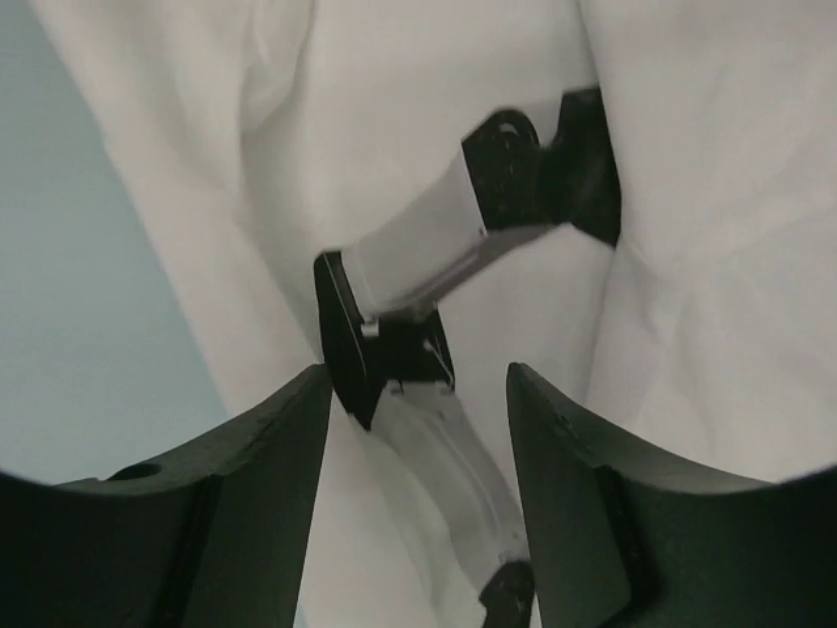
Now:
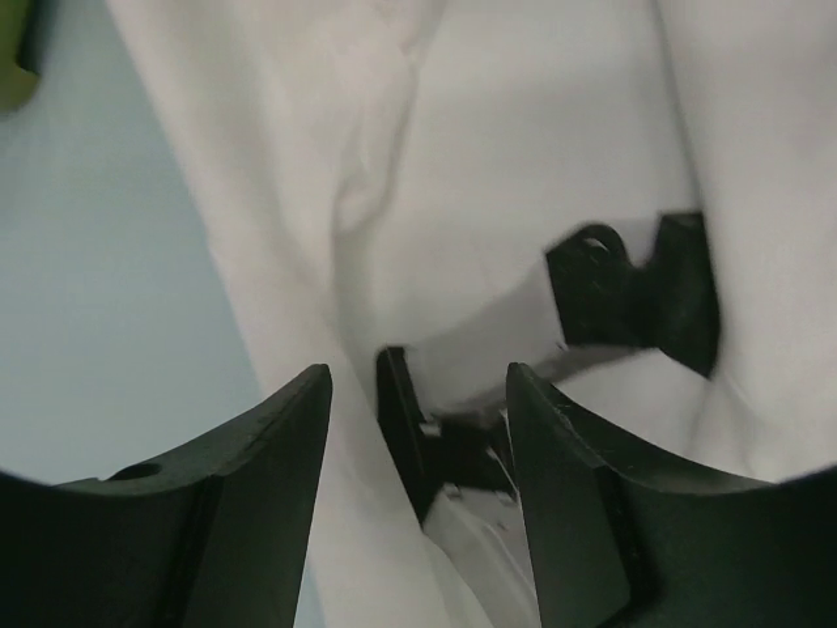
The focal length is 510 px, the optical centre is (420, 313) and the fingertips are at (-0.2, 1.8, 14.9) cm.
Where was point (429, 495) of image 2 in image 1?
[374, 395]
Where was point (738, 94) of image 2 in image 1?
out of view
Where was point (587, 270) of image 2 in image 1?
[502, 155]
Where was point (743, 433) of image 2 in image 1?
[644, 292]
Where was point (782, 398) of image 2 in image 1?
[676, 254]
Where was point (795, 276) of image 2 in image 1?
[682, 138]
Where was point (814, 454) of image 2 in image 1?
[703, 305]
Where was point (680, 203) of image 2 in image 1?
[579, 78]
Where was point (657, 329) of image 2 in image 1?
[567, 205]
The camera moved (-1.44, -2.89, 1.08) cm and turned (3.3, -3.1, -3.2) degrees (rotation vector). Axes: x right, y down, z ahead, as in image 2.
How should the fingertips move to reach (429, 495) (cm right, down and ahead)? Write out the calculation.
Same point in image 1: (374, 395)
Lens distortion: small
Without the rotation = (374, 395) rotated by (-3.3, 3.1, 3.2) degrees = (396, 423)
Parallax in y = 423 - 495 = -72 px
Pixels from centre = 423 - 313 = 110 px
Depth = (focal length · move down - pixels from centre · move ahead) / parallax = (510 · (-2.89) - 110 · 1.08) / (-72) = (-1473.9 - 118.8) / (-72) = -1592.7 / (-72) = 22.1 cm
Right of the camera = (x - centre x) · depth / focal length = (429 - 420) · 22.1 / 510 = 0.4 cm
Down from the camera = (y - centre y) · depth / focal length = (495 - 313) · 22.1 / 510 = 7.9 cm
Offset = (right, down, depth) - fingertips = (0.4, 7.9, 22.1) - (-0.2, 1.8, 14.9) = (0.6, 6.1, 7.2) cm
Between the fingers? no
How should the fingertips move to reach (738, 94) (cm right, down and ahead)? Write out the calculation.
Same point in image 1: out of view, so can't triangulate
Estimated depth ≈ 13.4 cm
Right of the camera ≈ 8.5 cm
Down from the camera ≈ -5.8 cm
Offset = (right, down, depth) - fingertips = (8.5, -5.8, 13.4) - (-0.2, 1.8, 14.9) = (8.7, -7.6, -1.5) cm
Between the fingers? no
